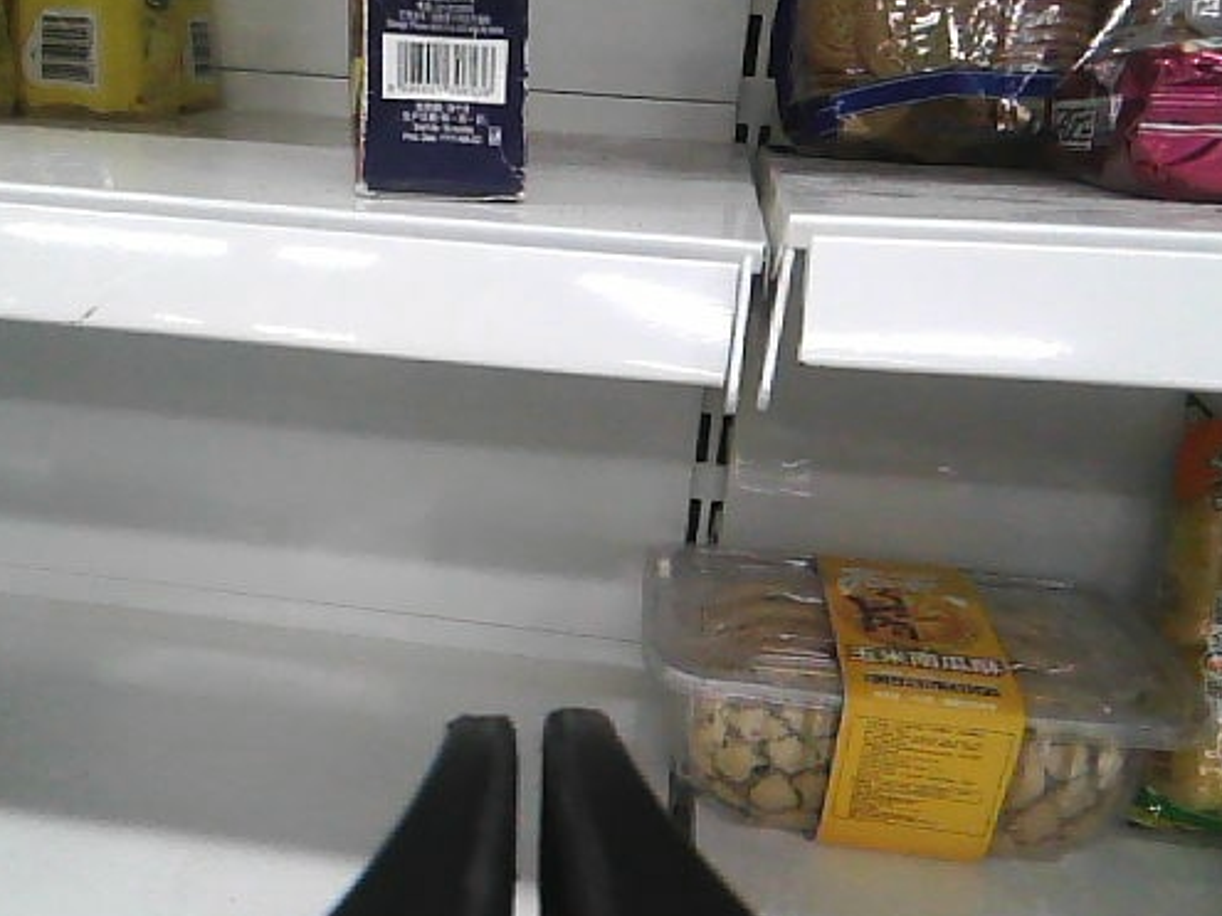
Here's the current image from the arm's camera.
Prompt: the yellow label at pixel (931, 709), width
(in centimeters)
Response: ~7.1 cm.

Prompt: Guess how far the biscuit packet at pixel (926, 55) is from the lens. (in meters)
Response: ~0.478 m.

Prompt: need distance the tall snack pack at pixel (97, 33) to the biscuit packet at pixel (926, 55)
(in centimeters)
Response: ~33.2 cm.

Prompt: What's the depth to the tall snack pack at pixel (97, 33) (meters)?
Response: ~0.505 m.

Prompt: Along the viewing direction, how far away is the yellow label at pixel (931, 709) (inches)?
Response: ~20.1 in.

